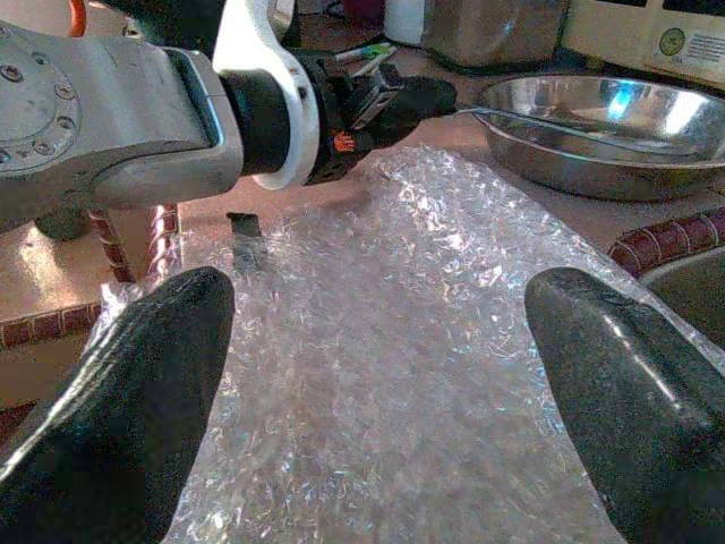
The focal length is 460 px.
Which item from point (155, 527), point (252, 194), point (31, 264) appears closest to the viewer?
point (155, 527)

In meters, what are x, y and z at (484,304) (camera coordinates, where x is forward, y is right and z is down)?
(0.140, 0.039, 0.012)

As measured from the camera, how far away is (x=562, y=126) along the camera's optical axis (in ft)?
1.059

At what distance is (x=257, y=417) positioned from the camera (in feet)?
0.395

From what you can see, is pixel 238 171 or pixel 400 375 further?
pixel 238 171

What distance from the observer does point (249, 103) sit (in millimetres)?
198

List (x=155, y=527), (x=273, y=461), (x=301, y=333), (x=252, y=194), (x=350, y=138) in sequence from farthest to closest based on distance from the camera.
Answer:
(x=252, y=194) → (x=350, y=138) → (x=301, y=333) → (x=273, y=461) → (x=155, y=527)

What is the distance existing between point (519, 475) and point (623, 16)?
0.430 m

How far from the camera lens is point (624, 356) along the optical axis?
0.066 metres

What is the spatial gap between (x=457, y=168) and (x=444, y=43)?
341 millimetres

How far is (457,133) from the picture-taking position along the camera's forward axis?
0.338 m

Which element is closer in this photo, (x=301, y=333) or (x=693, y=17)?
(x=301, y=333)

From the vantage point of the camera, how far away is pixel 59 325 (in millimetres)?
363

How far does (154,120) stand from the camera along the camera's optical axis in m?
0.169

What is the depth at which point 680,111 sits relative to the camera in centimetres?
29.6

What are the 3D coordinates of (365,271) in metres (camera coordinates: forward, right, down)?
(0.165, 0.003, 0.002)

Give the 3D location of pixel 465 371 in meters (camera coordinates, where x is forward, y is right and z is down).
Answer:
(0.124, 0.030, 0.029)

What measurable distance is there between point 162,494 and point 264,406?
0.186 ft

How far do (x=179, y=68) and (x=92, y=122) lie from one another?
5.3 centimetres

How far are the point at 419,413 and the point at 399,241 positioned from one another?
7.2 cm

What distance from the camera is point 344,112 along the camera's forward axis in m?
0.216

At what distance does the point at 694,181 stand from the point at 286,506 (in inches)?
9.72

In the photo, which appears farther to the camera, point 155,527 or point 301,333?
point 301,333
